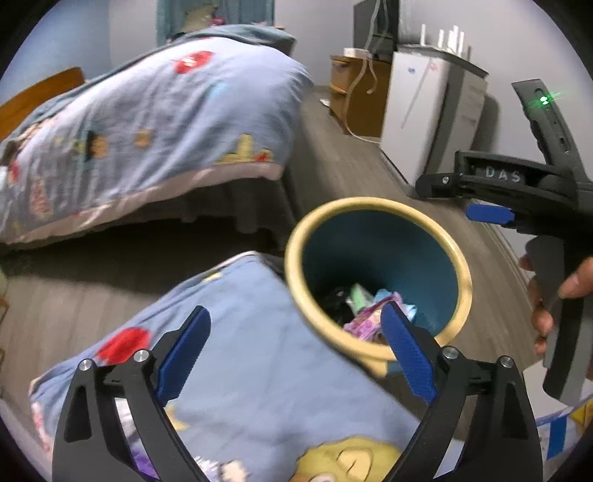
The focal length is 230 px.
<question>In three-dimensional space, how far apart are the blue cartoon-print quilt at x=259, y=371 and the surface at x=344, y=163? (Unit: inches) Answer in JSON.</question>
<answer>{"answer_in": 38.3}</answer>
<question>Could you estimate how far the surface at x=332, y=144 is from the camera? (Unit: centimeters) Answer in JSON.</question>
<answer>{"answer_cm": 114.9}</answer>
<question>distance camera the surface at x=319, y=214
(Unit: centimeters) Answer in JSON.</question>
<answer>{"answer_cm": 33.3}</answer>
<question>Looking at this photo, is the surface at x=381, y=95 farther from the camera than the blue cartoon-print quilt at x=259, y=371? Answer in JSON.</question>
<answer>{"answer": true}</answer>
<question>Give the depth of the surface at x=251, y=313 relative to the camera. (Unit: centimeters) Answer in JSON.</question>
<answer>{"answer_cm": 25.3}</answer>
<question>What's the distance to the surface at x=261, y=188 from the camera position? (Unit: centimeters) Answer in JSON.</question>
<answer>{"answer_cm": 45.1}</answer>
